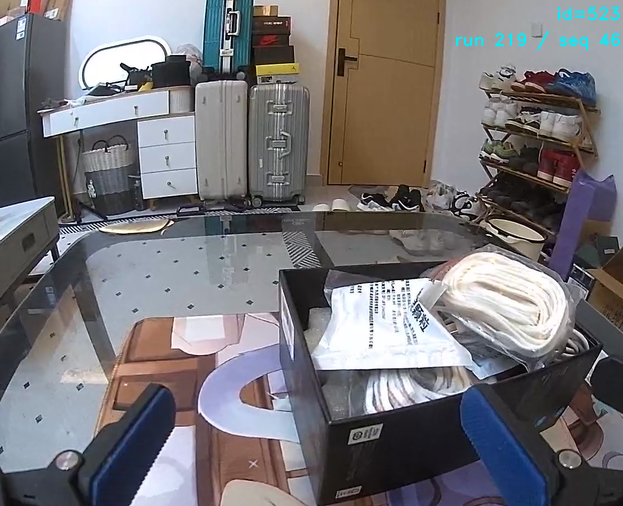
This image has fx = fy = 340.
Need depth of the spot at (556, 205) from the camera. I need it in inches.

54.8in

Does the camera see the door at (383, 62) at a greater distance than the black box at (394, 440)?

yes

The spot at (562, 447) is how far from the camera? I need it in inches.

6.1in

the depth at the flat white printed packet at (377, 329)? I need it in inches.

6.3in

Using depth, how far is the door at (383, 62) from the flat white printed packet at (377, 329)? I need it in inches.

102.4in

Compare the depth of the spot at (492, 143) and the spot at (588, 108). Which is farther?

the spot at (492, 143)

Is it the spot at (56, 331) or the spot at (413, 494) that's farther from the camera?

the spot at (56, 331)

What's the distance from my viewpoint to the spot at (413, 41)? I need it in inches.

86.6in

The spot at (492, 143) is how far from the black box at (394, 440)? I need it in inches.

77.5in

